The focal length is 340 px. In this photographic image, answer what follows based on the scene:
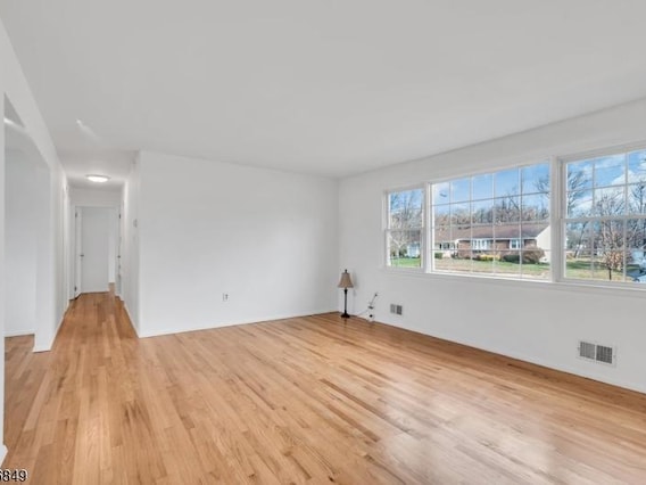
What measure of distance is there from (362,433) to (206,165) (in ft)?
14.4

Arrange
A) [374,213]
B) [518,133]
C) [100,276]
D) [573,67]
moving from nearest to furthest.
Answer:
1. [573,67]
2. [518,133]
3. [374,213]
4. [100,276]

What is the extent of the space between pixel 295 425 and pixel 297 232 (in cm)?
407

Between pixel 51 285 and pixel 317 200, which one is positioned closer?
pixel 51 285

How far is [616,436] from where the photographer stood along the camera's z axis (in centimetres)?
228

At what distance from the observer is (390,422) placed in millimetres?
2471

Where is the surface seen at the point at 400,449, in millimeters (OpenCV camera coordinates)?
(496, 1311, 2154)

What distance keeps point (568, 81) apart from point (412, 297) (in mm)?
3335

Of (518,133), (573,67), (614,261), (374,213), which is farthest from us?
(374,213)

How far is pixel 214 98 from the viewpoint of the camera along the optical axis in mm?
3067

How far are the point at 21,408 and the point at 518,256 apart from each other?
4953 millimetres

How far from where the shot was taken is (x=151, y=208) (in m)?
4.83

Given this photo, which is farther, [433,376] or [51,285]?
[51,285]

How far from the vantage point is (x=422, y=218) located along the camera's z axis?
17.0ft

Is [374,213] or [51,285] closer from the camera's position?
[51,285]

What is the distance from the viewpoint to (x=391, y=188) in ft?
18.4

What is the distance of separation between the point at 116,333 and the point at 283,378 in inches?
124

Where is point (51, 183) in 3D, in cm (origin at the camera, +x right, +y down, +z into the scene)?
(-336, -73, 430)

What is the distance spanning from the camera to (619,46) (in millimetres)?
2183

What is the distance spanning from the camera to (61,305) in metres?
5.79

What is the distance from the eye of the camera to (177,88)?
289cm

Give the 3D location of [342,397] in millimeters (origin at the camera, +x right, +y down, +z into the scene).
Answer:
(170, 1311, 2876)

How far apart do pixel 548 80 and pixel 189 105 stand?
3.09m
